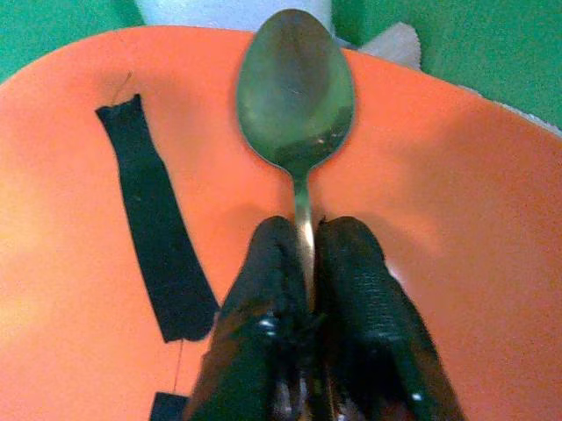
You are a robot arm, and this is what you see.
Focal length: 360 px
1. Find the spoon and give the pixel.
<296, 97>
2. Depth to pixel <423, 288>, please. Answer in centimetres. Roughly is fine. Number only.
9
